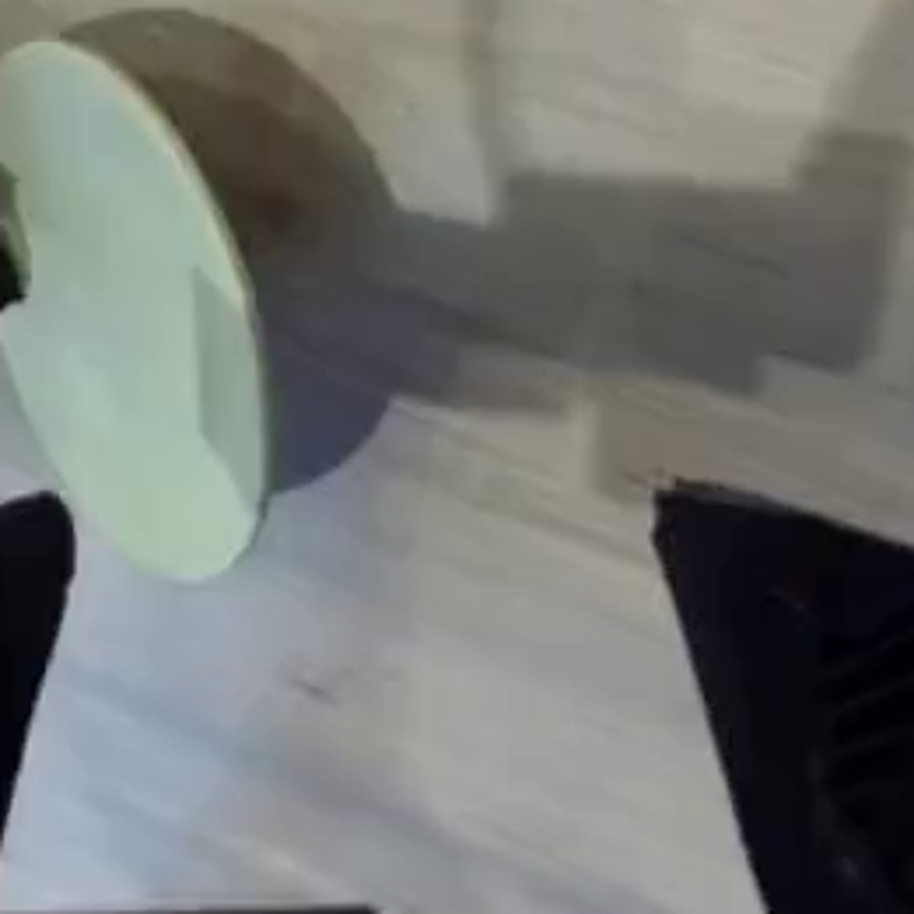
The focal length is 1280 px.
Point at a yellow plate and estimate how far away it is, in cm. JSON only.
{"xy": [134, 330], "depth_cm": 26.9}
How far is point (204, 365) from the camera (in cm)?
25.0
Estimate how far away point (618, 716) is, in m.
0.300
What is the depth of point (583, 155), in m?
0.241
